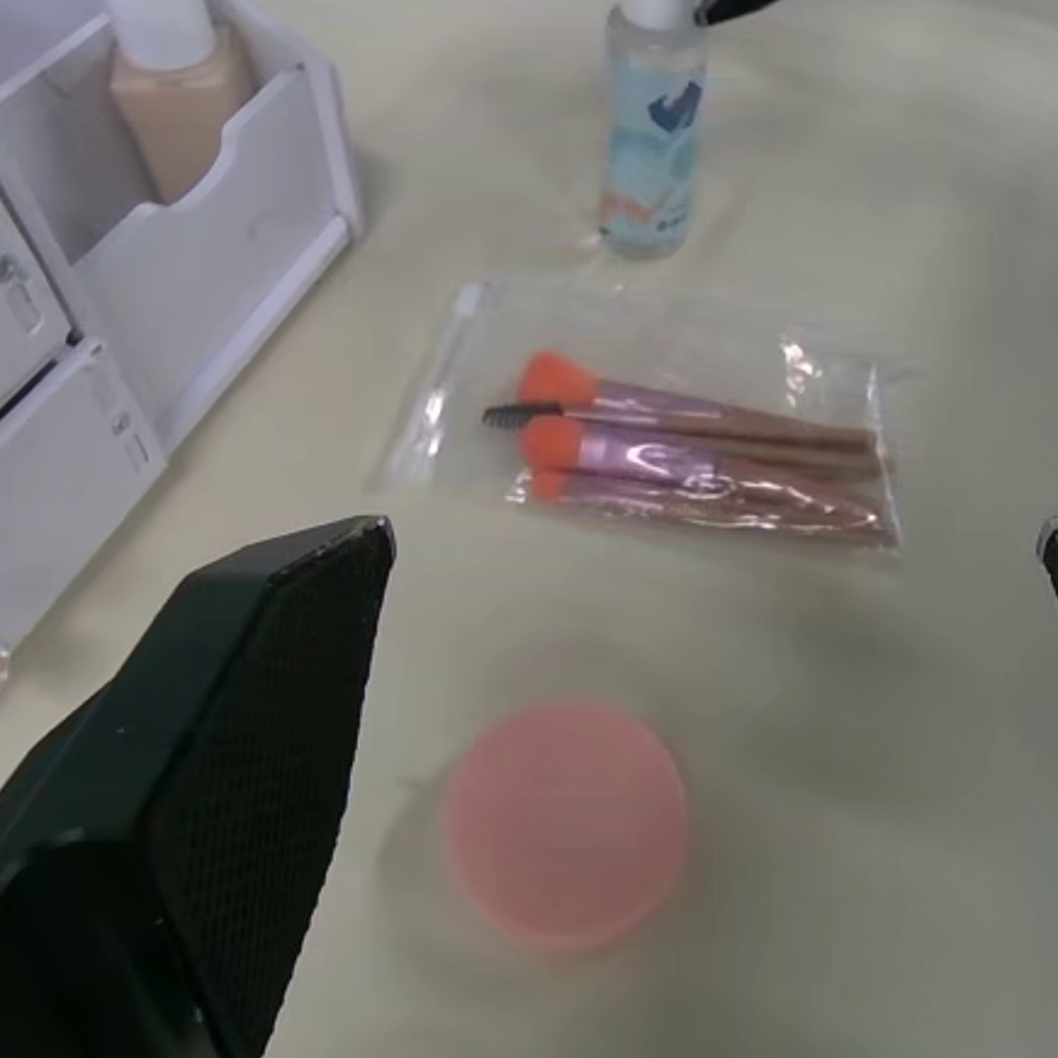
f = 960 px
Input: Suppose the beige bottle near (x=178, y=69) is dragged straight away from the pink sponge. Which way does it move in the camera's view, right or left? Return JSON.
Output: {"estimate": "left"}
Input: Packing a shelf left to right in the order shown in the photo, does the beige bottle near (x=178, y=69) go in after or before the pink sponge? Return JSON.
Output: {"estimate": "before"}
